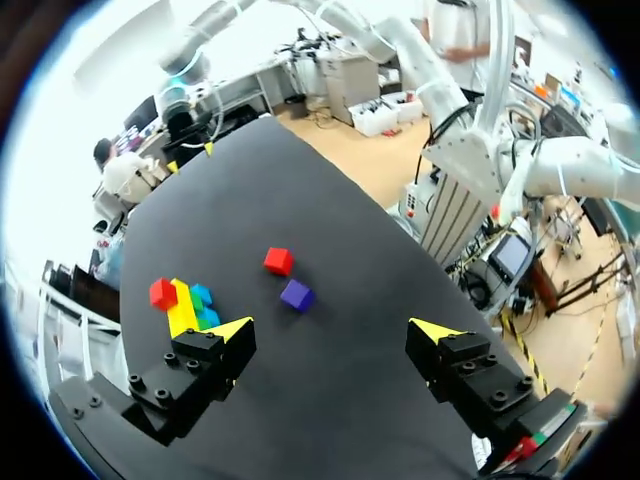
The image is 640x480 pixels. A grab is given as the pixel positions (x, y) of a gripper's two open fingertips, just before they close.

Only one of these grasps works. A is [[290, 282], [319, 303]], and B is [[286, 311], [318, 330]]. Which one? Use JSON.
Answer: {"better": "A", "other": "slips"}

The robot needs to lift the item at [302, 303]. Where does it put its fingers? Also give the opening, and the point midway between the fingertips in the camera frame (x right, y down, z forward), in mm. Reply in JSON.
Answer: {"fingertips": [[292, 312], [309, 284]], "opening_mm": 47, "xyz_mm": [-40, 75, 286]}

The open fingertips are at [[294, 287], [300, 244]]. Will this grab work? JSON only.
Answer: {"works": false, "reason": "slips"}

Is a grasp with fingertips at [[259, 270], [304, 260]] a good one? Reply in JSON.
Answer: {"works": true}

